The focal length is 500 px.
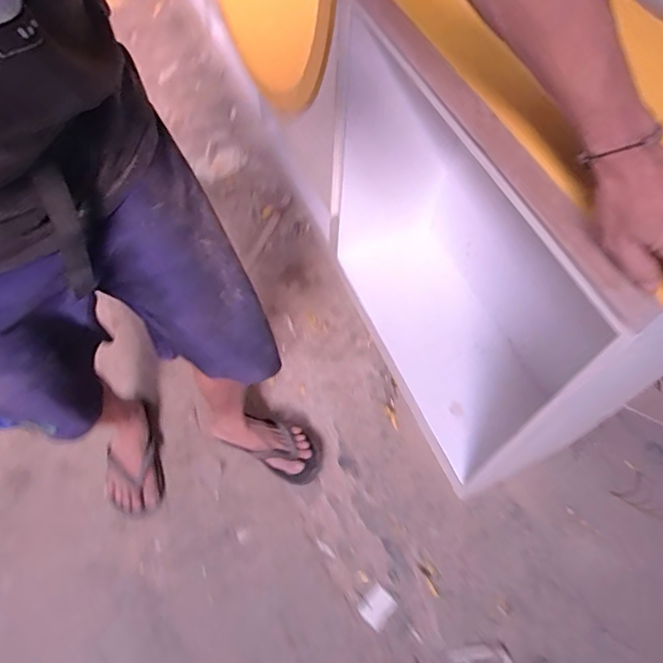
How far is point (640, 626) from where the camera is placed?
1047 millimetres

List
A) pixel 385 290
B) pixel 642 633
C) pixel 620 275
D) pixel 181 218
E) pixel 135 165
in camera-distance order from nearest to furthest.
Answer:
pixel 620 275 → pixel 135 165 → pixel 181 218 → pixel 642 633 → pixel 385 290

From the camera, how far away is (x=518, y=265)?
132.0 centimetres

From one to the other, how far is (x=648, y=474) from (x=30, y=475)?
4.703 feet

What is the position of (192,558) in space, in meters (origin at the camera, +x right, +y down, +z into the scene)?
(-0.290, 0.473, 1.085)

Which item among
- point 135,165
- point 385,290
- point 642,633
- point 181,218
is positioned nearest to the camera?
point 135,165

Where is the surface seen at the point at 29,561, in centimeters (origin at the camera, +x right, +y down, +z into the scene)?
(-61.0, 46.5, 106.8)

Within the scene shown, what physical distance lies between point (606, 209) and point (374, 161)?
110.5 centimetres

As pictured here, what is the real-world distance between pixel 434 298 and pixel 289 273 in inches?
17.17

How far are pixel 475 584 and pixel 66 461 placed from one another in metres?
0.929

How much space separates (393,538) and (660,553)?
60.2 cm

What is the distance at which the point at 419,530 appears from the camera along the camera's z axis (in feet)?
3.743

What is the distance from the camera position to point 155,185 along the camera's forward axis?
558mm

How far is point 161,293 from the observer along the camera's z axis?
670mm

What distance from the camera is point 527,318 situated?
1.302m

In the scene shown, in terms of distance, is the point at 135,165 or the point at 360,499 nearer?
the point at 135,165

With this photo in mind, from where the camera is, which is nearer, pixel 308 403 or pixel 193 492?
pixel 193 492

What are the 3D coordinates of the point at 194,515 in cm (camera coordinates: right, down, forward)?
(-29.8, 40.0, 112.7)

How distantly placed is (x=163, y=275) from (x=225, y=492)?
0.670 metres

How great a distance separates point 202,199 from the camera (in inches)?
24.42

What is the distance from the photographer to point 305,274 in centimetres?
149.3

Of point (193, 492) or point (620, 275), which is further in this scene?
point (193, 492)

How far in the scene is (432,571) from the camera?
3.591 ft
